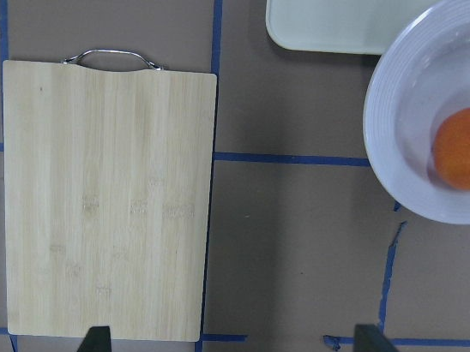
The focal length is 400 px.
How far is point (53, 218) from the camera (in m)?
0.477
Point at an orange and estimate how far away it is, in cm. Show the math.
Location: (451, 142)
Edge pixels: (451, 115), (451, 186)
Size in the image = 186 - 115 = 71 px
Physical size ≈ 7.5 cm
Distance from the camera = focal length * physical size / size in the image = 400 * 7.5 / 71 = 42.3 cm
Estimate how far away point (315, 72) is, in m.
0.468
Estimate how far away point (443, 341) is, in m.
0.532
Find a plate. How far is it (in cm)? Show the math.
Location: (419, 85)
Edge pixels: (416, 17), (416, 212)
Size in the image = 212 - 17 = 195 px
Physical size ≈ 19.0 cm
Distance from the camera = focal length * physical size / size in the image = 400 * 19.0 / 195 = 39.0 cm
